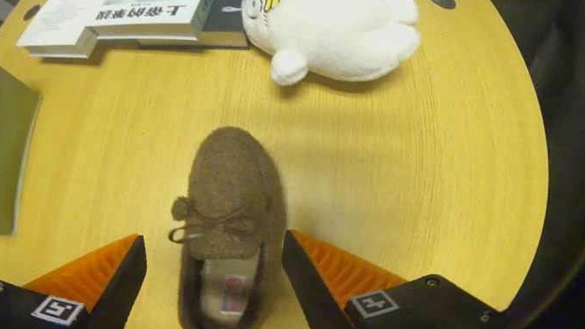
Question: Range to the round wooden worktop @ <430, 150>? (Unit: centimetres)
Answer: 31.9

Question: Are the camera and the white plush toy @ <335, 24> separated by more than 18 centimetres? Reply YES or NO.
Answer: YES.

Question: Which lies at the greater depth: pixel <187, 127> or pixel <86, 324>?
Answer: pixel <187, 127>

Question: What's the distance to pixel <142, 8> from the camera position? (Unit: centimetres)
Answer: 27.3

